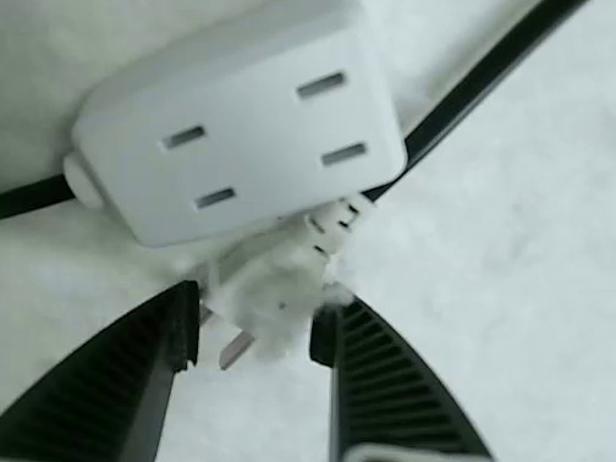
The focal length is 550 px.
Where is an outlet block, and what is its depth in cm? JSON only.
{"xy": [237, 121], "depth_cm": 8.3}
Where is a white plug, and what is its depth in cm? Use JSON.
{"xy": [271, 296], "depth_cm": 11.7}
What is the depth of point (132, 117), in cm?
8.3
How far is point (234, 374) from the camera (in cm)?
14.7
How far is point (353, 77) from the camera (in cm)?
7.8
